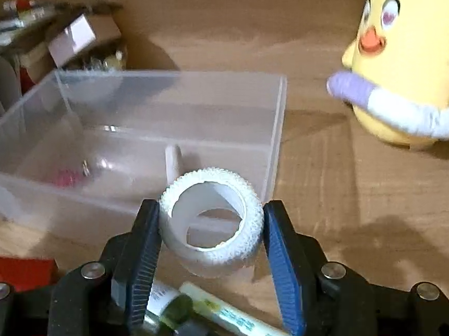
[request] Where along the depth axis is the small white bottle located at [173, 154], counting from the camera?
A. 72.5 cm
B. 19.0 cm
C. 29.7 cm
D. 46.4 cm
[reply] C
